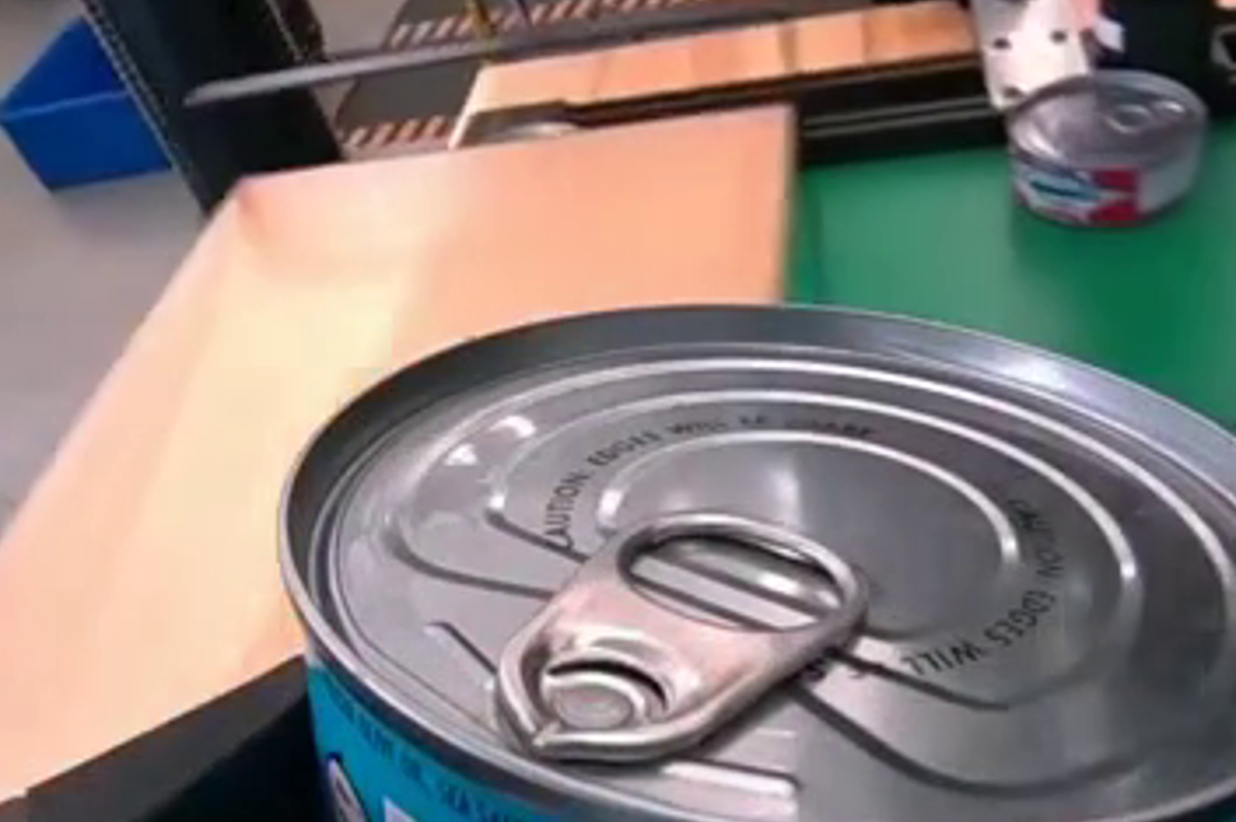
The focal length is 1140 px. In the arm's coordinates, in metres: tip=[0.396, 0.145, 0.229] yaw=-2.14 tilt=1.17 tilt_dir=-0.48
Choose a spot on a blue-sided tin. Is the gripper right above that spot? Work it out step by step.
Blue-sided tin: at (831, 736)
Going straight down, the gripper lands at: (787, 701)
Error right in the picture ≈ 0.006 m
Error up in the picture ≈ -0.026 m
Picture right, in the arm's axes = (cos(yaw), sin(yaw)) = (cos(-2.14), sin(-2.14)) = (-0.539, -0.842)
Picture up, in the arm's axes = (-sin(yaw), cos(yaw)) = (0.842, -0.539)
Move = error right × picture right + error up × picture up = 0.006 × (-0.539, -0.842) + (-0.026) × (0.842, -0.539) = (-0.025, 0.009) m
New position = tip + move = (0.396, 0.145) + (-0.025, 0.009) = (0.371, 0.154) m
Length of the move = √((-0.025)² + 0.009²) = 0.027 m
Lined up (within 0.02 m)? 0.027 ≥ 0.02, so no
